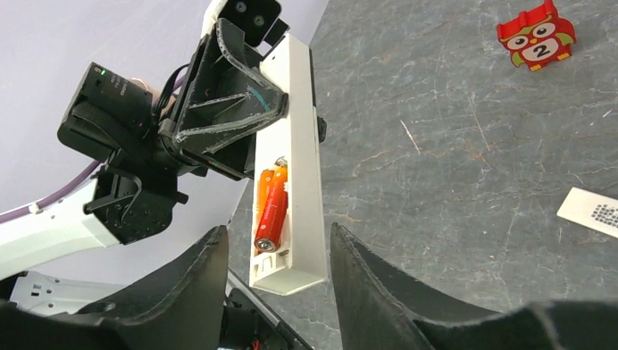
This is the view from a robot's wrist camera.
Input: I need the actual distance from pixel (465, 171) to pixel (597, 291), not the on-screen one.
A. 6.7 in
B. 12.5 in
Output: A.
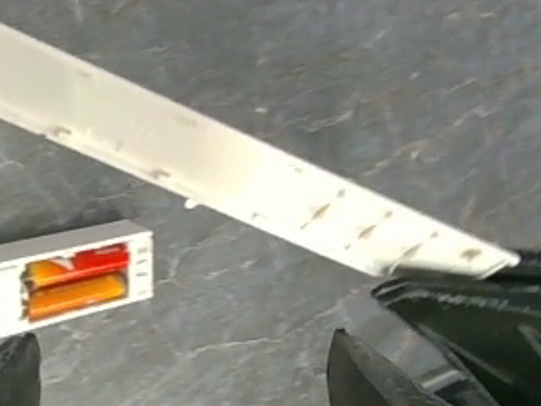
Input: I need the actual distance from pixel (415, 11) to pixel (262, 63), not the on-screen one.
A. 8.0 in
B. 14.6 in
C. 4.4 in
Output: C.
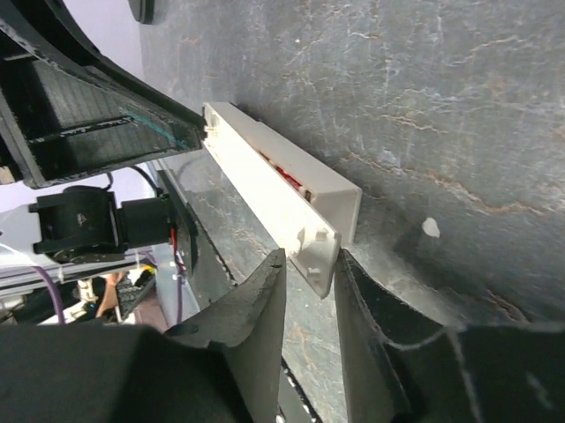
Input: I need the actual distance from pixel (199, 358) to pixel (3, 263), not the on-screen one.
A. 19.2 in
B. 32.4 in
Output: A.
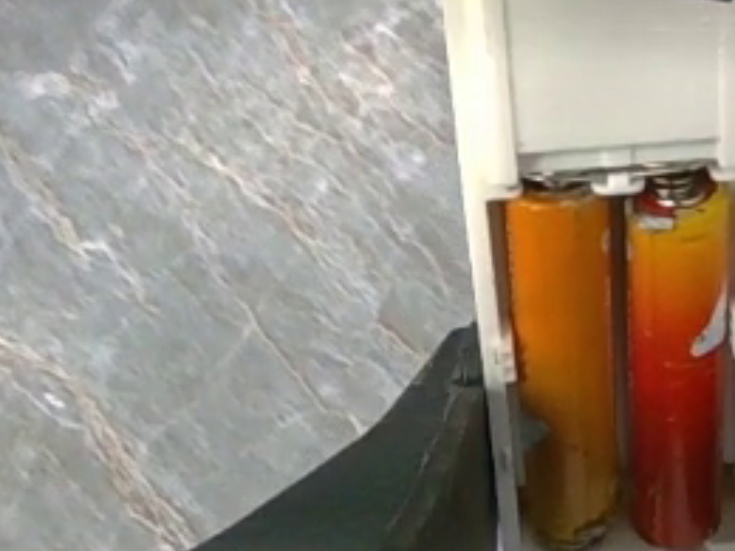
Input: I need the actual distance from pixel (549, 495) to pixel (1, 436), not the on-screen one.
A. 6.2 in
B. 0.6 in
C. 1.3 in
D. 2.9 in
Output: A.
